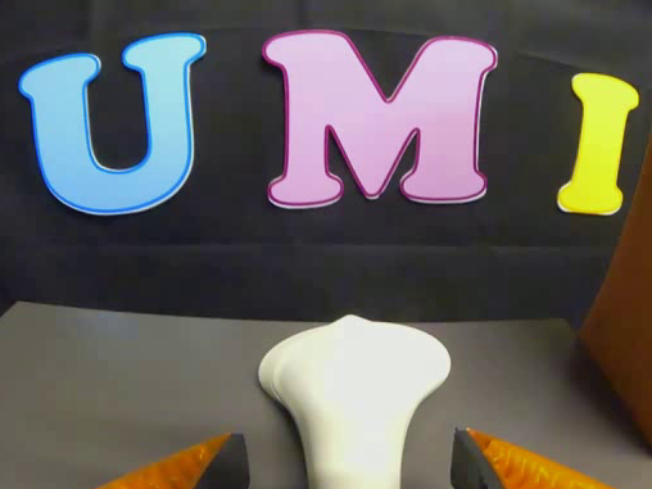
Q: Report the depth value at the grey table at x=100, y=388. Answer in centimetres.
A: Its depth is about 24.6 cm.
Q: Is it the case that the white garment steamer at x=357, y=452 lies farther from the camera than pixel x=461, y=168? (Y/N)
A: N
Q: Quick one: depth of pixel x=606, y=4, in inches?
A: Depth: 23.0 in.
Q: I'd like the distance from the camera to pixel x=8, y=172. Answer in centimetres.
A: 59.8 cm or so.
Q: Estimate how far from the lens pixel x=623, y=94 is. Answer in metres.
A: Estimated at 0.665 m.
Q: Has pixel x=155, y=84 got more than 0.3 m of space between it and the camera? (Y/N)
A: Y
